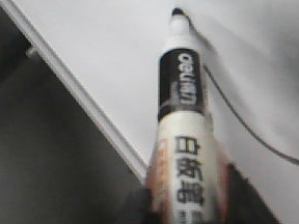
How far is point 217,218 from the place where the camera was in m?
0.096

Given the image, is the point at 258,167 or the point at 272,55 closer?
the point at 272,55

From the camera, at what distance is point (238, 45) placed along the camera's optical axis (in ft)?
0.546

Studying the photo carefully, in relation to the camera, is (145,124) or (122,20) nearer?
(122,20)

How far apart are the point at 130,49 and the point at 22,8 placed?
0.144 metres

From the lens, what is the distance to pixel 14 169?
111.1cm

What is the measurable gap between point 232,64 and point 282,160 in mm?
39

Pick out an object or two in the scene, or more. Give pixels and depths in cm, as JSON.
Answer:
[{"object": "marker", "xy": [181, 124], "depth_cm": 13.4}]

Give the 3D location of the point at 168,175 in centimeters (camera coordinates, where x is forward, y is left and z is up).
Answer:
(11.8, -0.4, -1.5)

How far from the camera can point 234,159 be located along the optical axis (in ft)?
0.686

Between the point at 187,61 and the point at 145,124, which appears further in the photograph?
the point at 145,124

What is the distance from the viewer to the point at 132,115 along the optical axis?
0.278 metres

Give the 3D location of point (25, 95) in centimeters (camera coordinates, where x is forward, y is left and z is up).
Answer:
(115.0, 27.2, 3.6)

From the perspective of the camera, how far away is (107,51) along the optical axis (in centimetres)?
26.0

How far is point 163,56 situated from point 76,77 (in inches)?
6.85

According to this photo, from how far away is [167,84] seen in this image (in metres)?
0.148

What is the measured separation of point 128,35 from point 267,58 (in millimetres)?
88

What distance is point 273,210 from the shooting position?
204 mm
